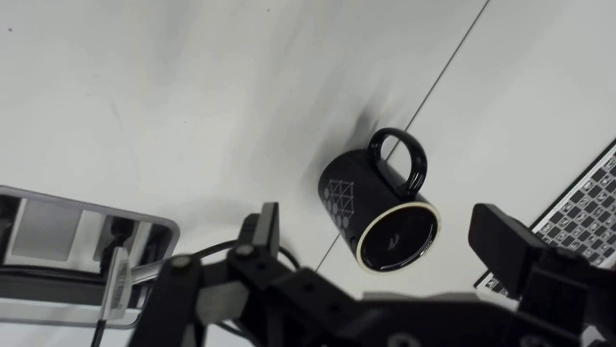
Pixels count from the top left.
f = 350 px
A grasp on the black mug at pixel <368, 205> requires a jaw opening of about 8.7cm.
